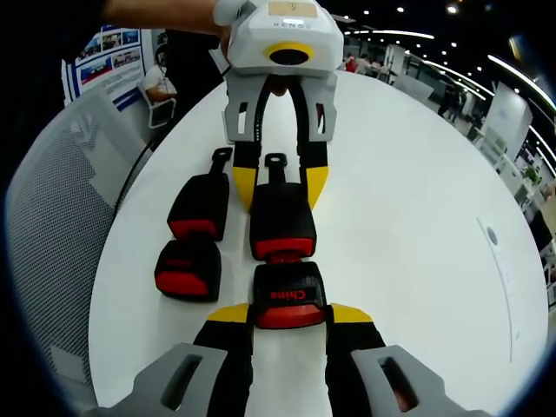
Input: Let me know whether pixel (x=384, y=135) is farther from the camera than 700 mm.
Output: no
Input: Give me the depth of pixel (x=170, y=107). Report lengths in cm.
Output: 120.1 cm
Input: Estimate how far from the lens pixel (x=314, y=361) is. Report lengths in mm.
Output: 106 mm
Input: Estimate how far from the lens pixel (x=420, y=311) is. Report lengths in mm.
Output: 124 mm
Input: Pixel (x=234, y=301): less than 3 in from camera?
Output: no
